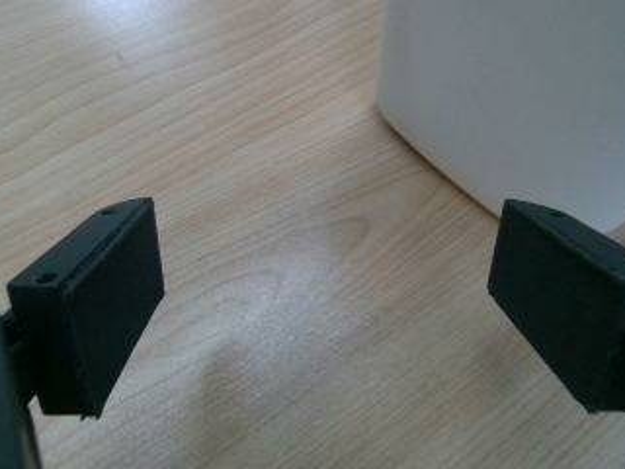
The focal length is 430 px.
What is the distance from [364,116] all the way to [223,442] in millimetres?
131

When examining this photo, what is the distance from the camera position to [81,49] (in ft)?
0.650

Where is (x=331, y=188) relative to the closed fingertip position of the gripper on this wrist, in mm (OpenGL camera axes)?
(5, 13, -51)

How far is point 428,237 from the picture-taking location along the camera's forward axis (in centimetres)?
14.8

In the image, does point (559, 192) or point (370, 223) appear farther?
point (370, 223)

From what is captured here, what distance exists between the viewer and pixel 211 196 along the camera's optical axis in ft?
0.511

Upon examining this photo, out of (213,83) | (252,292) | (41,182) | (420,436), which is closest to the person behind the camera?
(420,436)

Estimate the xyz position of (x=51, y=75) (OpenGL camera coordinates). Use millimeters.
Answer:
(-119, 73, -189)

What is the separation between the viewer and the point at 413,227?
0.492 ft

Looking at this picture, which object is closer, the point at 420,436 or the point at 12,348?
the point at 12,348

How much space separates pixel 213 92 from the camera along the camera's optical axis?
0.602 ft

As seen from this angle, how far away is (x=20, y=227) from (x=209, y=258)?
0.232 ft

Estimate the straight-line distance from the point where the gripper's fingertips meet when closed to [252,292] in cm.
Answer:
4.3

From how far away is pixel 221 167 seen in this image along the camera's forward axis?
163 millimetres

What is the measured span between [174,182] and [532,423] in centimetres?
14.0

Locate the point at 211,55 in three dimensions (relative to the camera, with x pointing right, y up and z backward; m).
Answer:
(-0.047, 0.083, -0.196)

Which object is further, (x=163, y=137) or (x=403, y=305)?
(x=163, y=137)

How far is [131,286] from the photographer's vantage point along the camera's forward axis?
0.087 m

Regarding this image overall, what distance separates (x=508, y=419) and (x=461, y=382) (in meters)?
0.015

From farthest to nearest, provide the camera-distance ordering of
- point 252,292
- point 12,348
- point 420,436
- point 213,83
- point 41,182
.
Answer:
point 213,83, point 41,182, point 252,292, point 420,436, point 12,348

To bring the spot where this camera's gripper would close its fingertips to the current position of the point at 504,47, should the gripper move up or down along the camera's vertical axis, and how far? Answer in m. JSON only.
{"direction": "up", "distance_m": 0.037}

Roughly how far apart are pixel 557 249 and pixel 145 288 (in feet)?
0.285

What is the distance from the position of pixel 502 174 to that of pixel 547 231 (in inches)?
1.92

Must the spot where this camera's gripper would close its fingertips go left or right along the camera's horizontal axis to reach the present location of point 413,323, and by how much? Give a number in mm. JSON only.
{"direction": "right", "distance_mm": 29}

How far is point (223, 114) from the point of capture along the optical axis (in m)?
0.177

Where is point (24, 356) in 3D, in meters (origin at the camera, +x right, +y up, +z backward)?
(-0.046, -0.019, -0.066)

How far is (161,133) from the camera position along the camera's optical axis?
17.1 centimetres
